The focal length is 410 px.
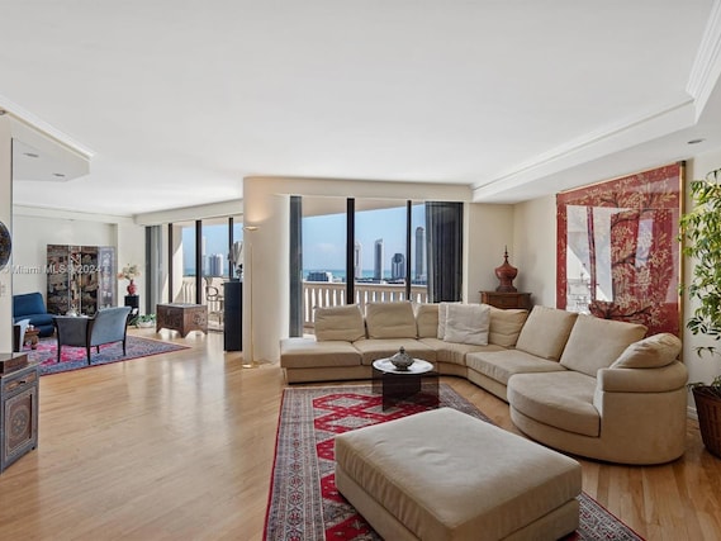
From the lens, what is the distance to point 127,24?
2013mm

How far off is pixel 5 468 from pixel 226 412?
5.13ft

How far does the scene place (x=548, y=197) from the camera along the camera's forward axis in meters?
5.63

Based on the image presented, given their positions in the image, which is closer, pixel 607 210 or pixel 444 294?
pixel 607 210

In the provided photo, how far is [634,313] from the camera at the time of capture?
4.21m

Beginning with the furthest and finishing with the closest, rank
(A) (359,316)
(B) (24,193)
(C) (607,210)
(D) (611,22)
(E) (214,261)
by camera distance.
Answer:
(E) (214,261) > (B) (24,193) > (A) (359,316) > (C) (607,210) > (D) (611,22)

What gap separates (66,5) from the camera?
1.87 metres

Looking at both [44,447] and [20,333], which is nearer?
[44,447]

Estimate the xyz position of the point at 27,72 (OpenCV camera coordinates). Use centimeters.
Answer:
(-214, -127, 252)

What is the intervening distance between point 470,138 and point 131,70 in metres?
2.87

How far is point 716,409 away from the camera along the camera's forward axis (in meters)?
2.95

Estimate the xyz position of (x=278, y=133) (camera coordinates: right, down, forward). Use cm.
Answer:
(-76, -126, 371)

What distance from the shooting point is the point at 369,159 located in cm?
463

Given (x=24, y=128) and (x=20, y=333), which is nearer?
(x=24, y=128)

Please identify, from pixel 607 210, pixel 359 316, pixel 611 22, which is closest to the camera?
pixel 611 22

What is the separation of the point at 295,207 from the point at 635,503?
16.6 feet

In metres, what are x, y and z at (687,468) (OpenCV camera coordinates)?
(2.19, 1.33, 2.83)

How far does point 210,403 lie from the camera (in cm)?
392

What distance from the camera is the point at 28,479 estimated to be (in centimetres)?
251

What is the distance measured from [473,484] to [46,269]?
30.7 feet

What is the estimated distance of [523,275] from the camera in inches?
244

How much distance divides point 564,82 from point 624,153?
128 cm

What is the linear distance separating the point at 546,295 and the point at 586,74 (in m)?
3.59
